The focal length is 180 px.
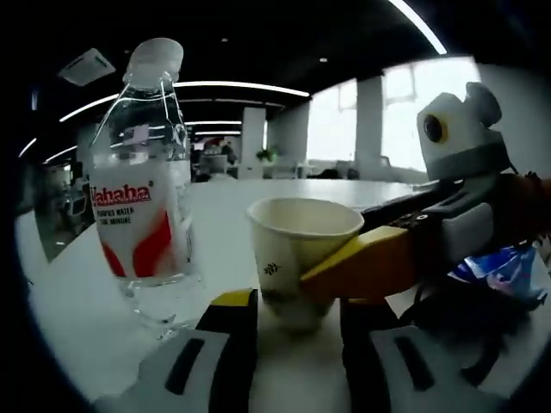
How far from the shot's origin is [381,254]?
6.6cm

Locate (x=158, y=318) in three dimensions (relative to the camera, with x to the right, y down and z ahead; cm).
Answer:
(-7.0, 5.6, 6.3)

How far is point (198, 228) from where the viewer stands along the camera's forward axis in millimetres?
277

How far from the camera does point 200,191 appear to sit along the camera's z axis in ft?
1.908

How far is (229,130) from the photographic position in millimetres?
5221

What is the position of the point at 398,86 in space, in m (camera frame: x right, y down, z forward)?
(1.638, -1.961, 2.012)

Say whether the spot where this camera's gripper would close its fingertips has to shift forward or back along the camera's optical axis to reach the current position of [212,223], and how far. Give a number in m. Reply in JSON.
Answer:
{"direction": "forward", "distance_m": 0.181}

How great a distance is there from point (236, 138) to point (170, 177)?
6.066 m

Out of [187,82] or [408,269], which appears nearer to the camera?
[408,269]

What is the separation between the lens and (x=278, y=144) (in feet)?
19.395

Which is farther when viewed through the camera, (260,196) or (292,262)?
(260,196)

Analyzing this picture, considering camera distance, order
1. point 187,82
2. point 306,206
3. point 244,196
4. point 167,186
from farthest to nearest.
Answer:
point 187,82
point 244,196
point 306,206
point 167,186

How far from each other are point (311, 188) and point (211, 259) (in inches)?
23.02

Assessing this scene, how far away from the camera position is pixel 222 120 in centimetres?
498.5

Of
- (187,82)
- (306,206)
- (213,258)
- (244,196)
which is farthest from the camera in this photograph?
(187,82)

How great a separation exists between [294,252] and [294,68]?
13.693 ft

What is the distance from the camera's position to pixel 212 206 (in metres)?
0.404

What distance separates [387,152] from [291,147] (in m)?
3.226

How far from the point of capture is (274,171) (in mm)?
3223

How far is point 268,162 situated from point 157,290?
3.600 meters

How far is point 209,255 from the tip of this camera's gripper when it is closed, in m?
0.126

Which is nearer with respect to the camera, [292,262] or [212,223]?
[292,262]

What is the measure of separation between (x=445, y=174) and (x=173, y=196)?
7.02 inches

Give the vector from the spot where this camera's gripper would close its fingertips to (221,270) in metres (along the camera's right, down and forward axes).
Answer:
(-0.072, 0.011, 0.050)

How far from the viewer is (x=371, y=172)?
4.761 feet

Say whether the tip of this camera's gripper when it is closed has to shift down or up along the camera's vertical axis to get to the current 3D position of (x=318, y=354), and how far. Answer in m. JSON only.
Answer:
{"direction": "down", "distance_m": 0.040}

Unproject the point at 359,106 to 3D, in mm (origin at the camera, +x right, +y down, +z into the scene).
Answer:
(1209, -1934, 2801)
